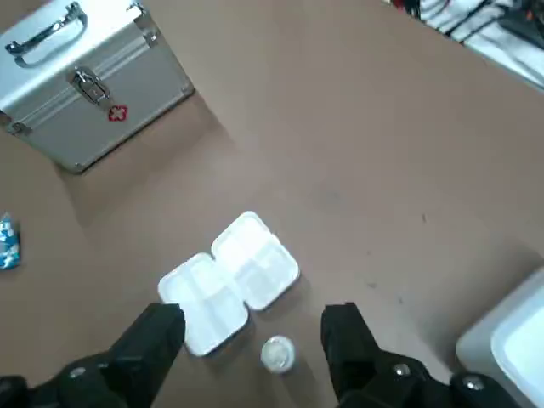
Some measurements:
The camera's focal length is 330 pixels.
the medicine bottle width across (m) ... 0.034
the medicine box seen at column 229, row 281 → the medicine bottle seen at column 278, row 354 length (m) ... 0.111
